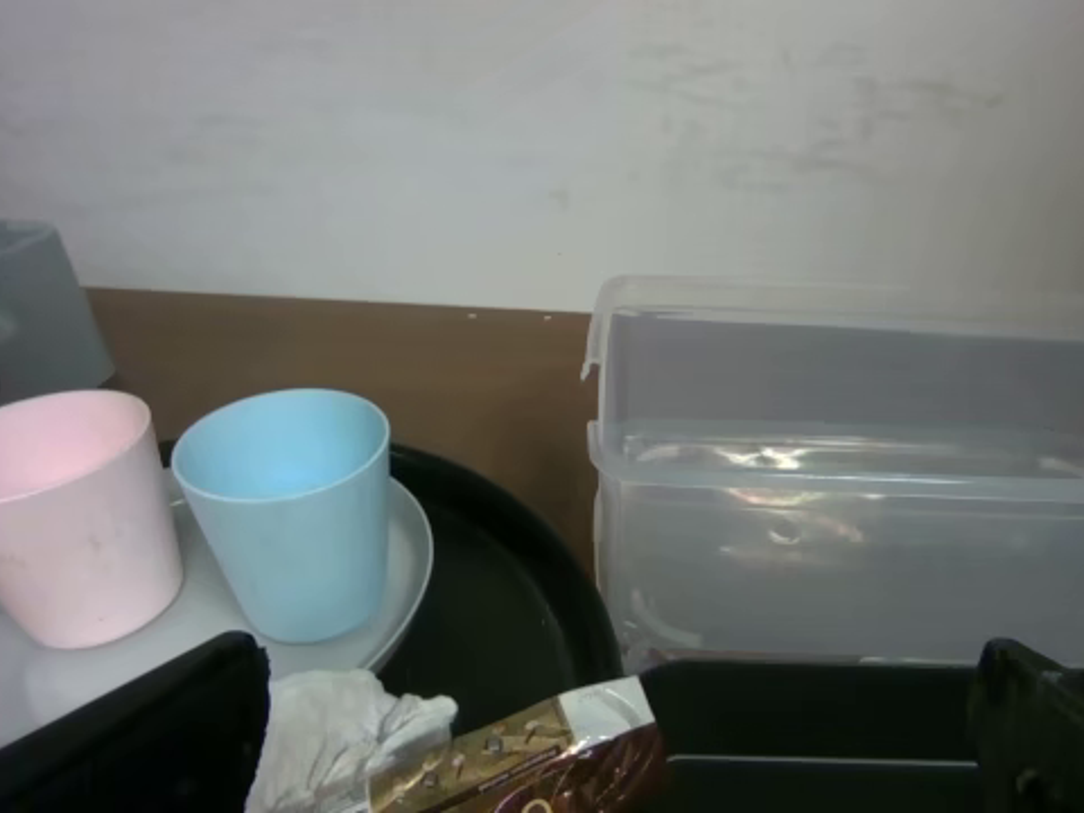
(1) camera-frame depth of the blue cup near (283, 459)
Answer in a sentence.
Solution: The range from the camera to the blue cup near (283, 459) is 31.0 cm.
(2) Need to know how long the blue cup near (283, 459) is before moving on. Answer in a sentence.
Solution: The estimate for the length of the blue cup near (283, 459) is 10.2 cm.
